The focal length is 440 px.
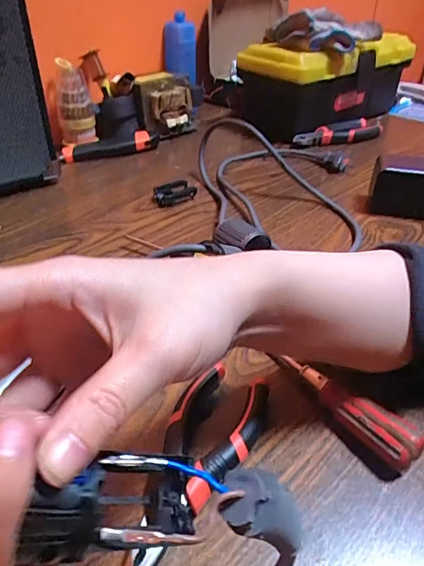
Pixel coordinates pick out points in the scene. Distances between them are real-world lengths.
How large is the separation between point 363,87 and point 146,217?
0.42 m

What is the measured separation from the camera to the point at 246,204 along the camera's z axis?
50.3 cm

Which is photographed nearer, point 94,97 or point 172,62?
point 94,97

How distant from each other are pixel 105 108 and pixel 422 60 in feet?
4.52

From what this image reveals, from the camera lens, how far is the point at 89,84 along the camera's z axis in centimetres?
63.0

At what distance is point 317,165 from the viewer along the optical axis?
60.0cm

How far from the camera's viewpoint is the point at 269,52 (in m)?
0.61

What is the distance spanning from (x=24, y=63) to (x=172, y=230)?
230mm

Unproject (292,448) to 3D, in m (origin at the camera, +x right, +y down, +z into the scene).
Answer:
(0.049, 0.101, 0.268)

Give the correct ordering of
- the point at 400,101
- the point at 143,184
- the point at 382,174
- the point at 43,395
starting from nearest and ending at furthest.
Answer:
the point at 43,395 → the point at 382,174 → the point at 143,184 → the point at 400,101

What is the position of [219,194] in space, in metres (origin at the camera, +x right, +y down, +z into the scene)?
(0.009, -0.107, 0.531)

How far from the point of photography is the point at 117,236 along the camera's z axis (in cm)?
44.2

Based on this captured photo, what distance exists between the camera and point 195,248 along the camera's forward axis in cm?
34.2

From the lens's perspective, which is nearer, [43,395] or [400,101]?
[43,395]

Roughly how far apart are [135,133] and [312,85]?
261 millimetres

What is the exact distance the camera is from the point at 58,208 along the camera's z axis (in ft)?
1.65

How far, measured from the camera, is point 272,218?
0.49 meters

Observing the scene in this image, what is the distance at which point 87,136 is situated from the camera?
0.61 meters

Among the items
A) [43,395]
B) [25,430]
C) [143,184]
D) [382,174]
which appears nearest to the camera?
[25,430]

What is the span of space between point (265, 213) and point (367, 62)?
321 millimetres

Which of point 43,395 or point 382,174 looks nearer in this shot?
point 43,395

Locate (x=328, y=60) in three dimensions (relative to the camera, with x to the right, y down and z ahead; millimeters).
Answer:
(158, -302, 595)

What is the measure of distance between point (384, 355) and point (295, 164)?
1.371 feet
